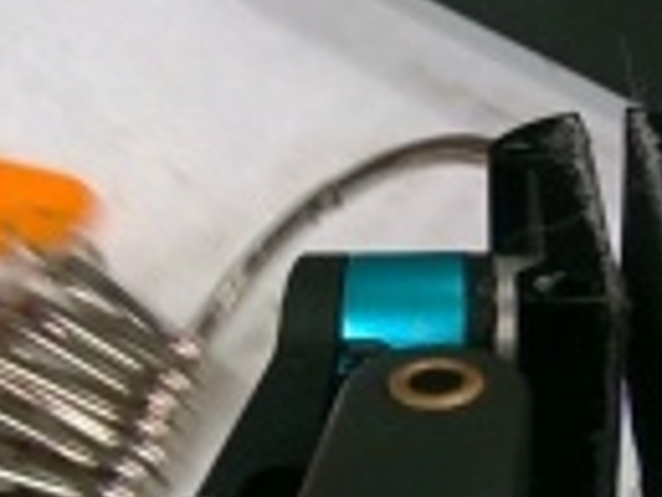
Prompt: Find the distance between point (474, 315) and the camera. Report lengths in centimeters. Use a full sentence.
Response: Point (474, 315) is at a depth of 8.9cm.

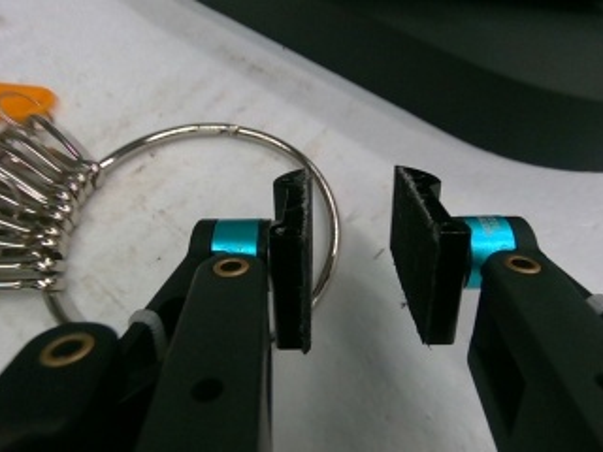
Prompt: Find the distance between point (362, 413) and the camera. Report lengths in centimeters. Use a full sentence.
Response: Point (362, 413) is at a depth of 9.8cm.

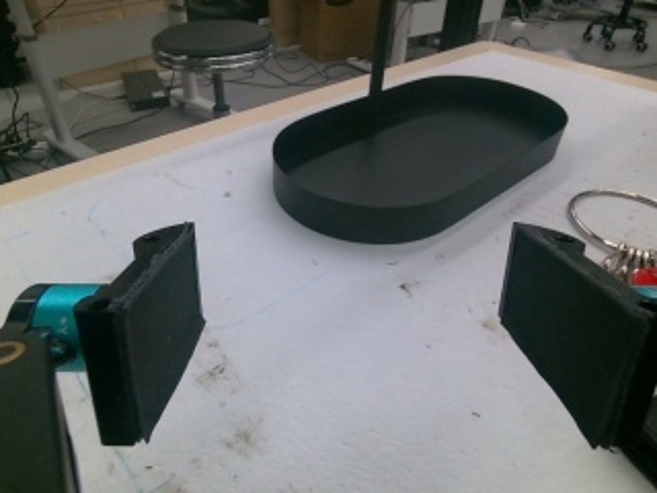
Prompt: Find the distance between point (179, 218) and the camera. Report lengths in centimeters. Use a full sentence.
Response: Point (179, 218) is at a depth of 31.6cm.

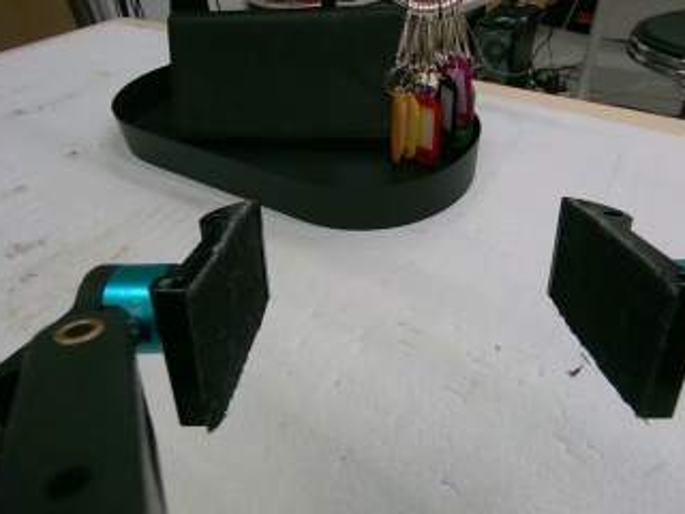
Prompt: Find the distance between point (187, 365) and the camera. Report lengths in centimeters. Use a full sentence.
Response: Point (187, 365) is at a depth of 7.7cm.

